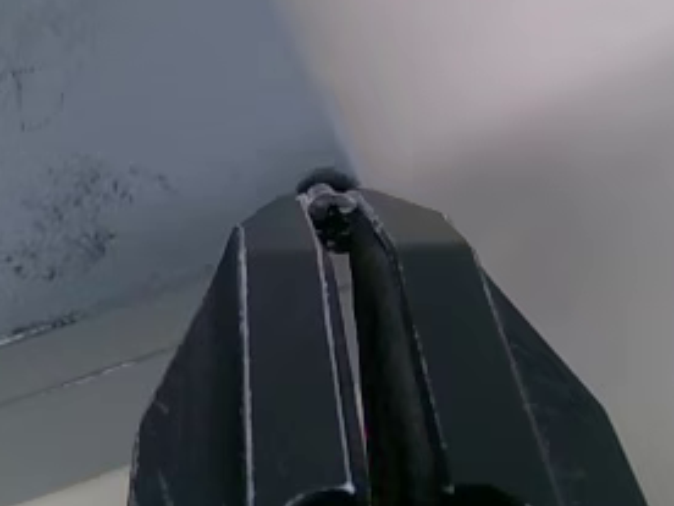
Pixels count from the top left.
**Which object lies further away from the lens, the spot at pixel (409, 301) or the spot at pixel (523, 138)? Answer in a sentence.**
From the camera's viewpoint, the farther of the spot at pixel (409, 301) and the spot at pixel (523, 138) is the spot at pixel (523, 138).

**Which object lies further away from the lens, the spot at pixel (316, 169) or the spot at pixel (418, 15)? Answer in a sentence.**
From the camera's viewpoint, the farther of the spot at pixel (316, 169) and the spot at pixel (418, 15) is the spot at pixel (418, 15).

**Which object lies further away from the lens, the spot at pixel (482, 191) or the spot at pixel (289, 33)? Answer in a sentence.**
From the camera's viewpoint, the farther of the spot at pixel (482, 191) and the spot at pixel (289, 33) is the spot at pixel (482, 191).

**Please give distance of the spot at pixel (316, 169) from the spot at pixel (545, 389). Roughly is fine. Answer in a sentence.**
The estimated distance from the spot at pixel (545, 389) to the spot at pixel (316, 169) is 5 centimeters.

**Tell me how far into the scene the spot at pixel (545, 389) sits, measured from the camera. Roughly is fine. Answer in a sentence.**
The depth of the spot at pixel (545, 389) is 7 centimeters.

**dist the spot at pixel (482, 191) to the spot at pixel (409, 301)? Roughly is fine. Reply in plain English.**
Straight-line distance, the spot at pixel (482, 191) to the spot at pixel (409, 301): 10 centimeters.

